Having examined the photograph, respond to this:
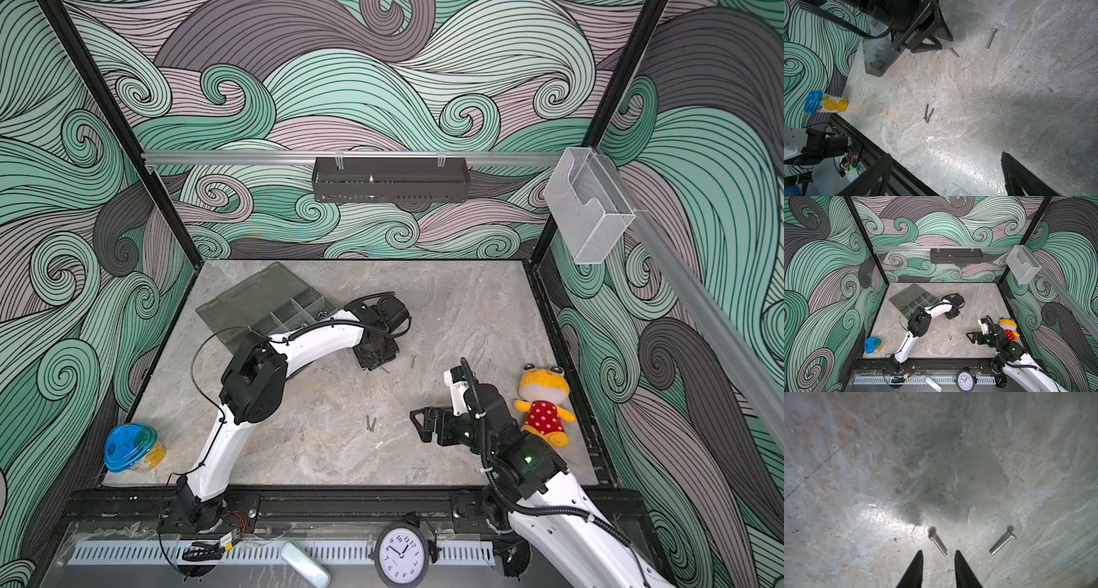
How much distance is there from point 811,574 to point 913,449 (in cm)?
16.2

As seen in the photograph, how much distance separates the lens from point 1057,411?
0.103 m

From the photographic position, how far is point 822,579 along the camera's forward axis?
11.9cm

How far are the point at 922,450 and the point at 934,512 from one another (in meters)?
0.058

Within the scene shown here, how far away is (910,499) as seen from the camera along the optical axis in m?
0.106

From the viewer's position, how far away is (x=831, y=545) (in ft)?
0.356

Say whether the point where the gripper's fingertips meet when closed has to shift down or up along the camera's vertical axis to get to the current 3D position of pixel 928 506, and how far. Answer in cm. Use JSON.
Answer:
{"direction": "up", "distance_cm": 3.6}

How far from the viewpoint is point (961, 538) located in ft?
0.434

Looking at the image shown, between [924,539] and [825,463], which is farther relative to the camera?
[924,539]

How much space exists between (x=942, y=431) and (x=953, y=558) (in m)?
0.137

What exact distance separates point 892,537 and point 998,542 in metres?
0.131

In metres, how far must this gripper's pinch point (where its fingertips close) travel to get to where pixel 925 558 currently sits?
0.049

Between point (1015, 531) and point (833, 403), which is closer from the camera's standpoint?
point (833, 403)

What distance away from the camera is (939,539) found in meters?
0.128

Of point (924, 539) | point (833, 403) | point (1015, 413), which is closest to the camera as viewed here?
point (833, 403)

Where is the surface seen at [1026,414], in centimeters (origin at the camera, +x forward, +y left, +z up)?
(9.9, -7.8, 6.5)

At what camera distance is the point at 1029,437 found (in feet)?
0.349

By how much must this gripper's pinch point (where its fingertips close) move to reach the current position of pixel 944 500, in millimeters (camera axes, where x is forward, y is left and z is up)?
(17, -5, 41)

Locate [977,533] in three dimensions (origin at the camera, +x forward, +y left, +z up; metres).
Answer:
(0.134, -0.045, -0.049)

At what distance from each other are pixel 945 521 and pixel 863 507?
0.081m

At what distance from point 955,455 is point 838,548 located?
5.70 inches

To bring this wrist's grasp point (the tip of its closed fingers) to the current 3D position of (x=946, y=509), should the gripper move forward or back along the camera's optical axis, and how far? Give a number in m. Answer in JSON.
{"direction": "forward", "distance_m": 0.021}

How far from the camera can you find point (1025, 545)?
0.504 feet

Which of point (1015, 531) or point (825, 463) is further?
point (1015, 531)

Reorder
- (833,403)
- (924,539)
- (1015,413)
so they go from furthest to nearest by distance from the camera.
1. (924,539)
2. (1015,413)
3. (833,403)

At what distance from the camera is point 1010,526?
0.455 ft

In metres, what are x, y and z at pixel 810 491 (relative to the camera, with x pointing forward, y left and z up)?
(0.091, 0.107, -0.001)
